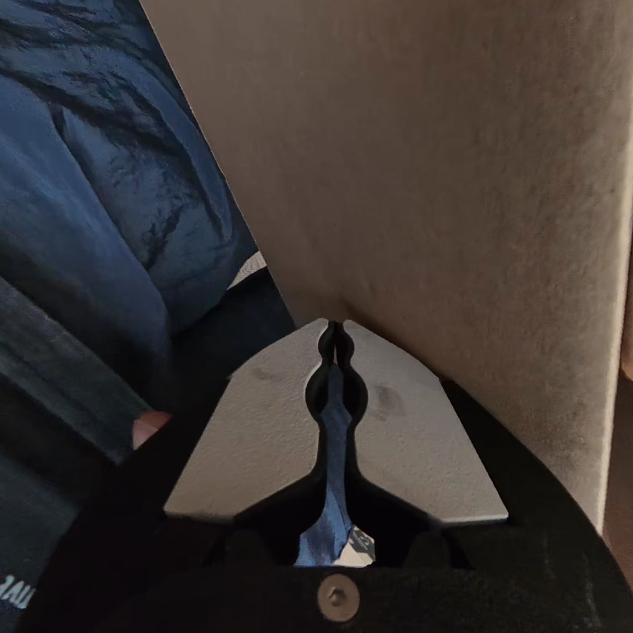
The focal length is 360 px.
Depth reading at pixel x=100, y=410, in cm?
17.9 cm
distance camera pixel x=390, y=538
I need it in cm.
6.8 cm
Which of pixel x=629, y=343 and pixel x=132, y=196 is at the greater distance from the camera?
Pixel x=132, y=196
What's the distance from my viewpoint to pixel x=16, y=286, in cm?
17.7 cm
